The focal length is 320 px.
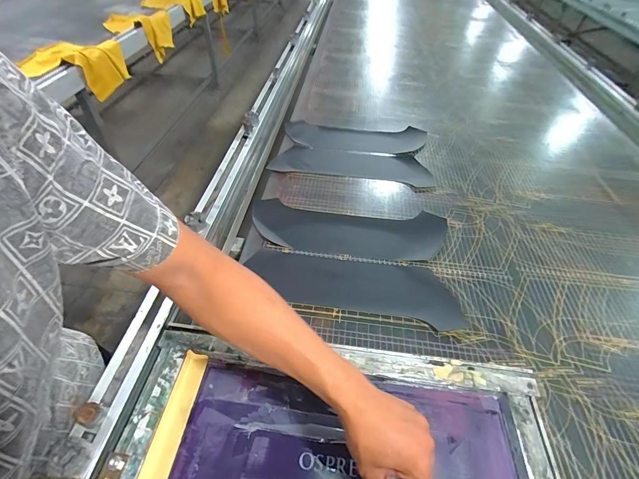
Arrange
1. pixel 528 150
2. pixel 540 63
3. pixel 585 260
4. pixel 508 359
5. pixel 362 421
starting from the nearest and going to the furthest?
pixel 362 421, pixel 508 359, pixel 585 260, pixel 528 150, pixel 540 63

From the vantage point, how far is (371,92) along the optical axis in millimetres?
1169

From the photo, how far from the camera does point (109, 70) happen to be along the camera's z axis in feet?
3.705

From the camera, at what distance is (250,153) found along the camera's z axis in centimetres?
87.2

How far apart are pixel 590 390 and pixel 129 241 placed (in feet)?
2.134

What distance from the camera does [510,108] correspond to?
114.2 centimetres

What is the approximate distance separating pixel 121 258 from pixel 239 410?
305mm

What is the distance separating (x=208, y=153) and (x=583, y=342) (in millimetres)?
1948

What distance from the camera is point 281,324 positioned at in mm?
328

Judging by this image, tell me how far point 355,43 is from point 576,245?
1231 millimetres

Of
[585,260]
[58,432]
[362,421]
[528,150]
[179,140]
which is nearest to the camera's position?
[362,421]

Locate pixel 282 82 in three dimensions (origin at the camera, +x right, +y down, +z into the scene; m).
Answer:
(-0.127, -0.540, 1.088)

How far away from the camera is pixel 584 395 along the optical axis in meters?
0.478

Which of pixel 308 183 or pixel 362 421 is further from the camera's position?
pixel 308 183

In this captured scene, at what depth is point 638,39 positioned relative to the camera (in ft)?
6.242

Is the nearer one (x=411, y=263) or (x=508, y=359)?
(x=508, y=359)

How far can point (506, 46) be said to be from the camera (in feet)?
5.260

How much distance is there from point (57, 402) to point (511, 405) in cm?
60.7

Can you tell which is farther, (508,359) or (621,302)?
(621,302)

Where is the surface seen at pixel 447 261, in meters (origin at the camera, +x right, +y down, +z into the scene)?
(0.264, 0.046, 0.649)

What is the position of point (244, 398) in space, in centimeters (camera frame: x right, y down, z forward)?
(-11.0, 23.2, 46.1)

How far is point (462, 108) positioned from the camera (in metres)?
1.031

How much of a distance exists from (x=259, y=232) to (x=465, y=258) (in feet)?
1.413
